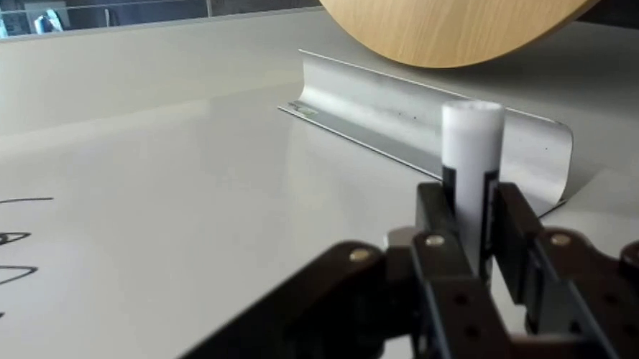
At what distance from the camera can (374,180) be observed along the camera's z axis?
0.377 m

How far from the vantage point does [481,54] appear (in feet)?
1.972

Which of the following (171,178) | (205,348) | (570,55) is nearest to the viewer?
(205,348)

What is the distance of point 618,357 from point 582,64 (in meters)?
0.777

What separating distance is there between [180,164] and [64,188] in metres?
0.079

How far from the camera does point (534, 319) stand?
126 millimetres

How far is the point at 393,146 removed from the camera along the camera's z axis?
41.8cm

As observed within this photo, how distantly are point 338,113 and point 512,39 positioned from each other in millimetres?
228

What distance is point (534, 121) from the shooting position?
1.114 feet

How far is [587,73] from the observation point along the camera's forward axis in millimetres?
689

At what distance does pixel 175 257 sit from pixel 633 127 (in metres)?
0.432

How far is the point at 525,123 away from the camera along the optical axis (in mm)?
345

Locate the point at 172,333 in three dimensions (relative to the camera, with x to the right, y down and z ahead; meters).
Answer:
(-0.065, 0.068, 0.244)

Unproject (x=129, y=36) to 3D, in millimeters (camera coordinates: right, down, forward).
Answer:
(-345, -262, 990)

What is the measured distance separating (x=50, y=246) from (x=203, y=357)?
261mm

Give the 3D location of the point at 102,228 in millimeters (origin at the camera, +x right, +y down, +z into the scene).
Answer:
(-130, 29, 334)

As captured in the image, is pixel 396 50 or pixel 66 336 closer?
pixel 66 336

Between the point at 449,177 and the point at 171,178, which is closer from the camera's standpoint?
the point at 449,177

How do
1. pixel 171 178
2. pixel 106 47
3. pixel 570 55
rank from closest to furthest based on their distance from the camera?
1. pixel 171 178
2. pixel 570 55
3. pixel 106 47

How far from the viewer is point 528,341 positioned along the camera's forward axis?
0.094m

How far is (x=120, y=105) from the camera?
57.9cm

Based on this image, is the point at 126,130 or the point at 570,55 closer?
the point at 126,130

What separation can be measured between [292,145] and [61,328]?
23.5 centimetres
